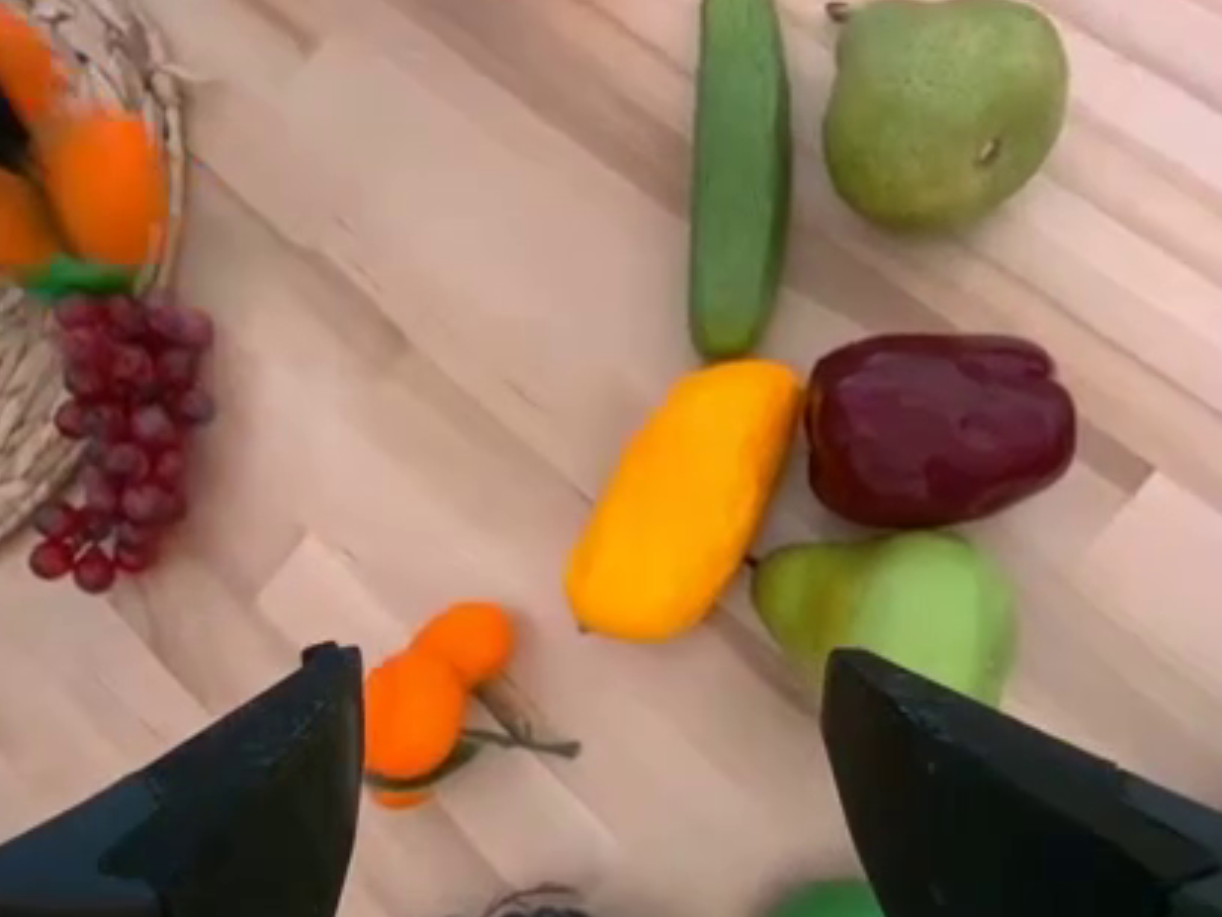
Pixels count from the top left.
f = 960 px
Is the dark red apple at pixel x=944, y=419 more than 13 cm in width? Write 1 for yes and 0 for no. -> 0
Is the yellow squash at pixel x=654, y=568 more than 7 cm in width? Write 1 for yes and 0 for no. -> 0
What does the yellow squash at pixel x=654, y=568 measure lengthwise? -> 11.0 cm
